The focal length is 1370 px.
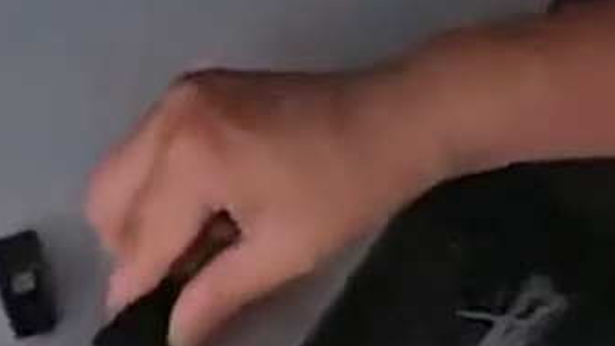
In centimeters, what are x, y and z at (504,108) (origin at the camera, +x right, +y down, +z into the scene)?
(6.2, -2.0, 44.3)

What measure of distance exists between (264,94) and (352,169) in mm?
37

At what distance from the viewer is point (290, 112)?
429mm

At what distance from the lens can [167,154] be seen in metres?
0.42

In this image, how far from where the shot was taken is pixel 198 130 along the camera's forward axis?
1.364ft

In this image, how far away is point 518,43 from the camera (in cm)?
45.4

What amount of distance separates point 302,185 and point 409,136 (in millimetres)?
38

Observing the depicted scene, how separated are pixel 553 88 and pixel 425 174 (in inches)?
1.92

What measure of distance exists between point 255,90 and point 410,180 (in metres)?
0.06

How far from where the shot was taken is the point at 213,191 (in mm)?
422

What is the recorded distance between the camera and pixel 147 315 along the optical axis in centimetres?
44.7

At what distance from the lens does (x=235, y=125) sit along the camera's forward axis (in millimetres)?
420

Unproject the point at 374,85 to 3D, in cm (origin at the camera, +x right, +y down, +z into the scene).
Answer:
(2.1, -2.8, 44.0)

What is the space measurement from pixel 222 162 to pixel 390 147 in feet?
0.18

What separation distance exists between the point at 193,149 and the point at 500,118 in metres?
0.10

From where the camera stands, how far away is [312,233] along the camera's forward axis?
16.96 inches

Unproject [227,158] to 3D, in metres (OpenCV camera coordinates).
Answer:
(-0.024, -0.005, 0.419)

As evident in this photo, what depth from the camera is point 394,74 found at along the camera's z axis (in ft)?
1.46
